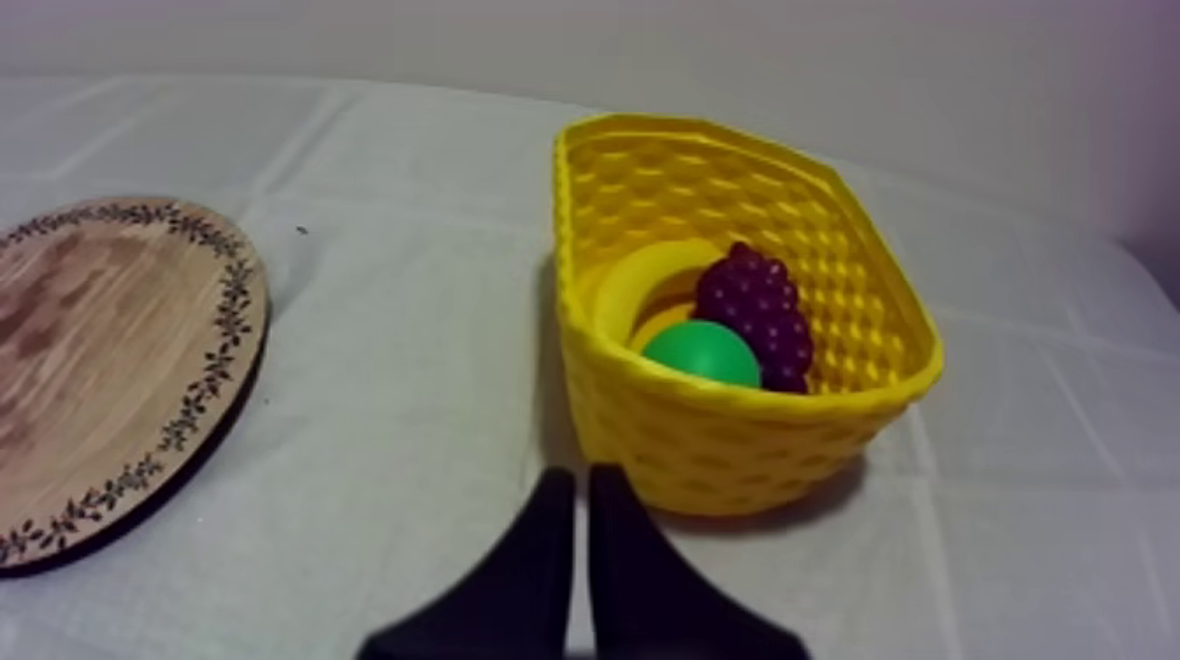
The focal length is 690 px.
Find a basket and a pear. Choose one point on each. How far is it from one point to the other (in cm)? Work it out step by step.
Basket: pixel (703, 443), depth ≈ 26.1 cm
Pear: pixel (703, 351), depth ≈ 32.5 cm
Difference in the image plane ≈ 3.5 cm
Depth difference = 32.5 − 26.1 = 6.4 cm
Distance = √(difference in the image plane² + depth difference²) = √(3.5² + 6.4²) = 7.3 cm
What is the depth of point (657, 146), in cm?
39.9
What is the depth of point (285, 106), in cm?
54.7
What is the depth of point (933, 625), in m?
0.290
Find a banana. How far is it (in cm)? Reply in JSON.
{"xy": [641, 281], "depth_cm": 39.1}
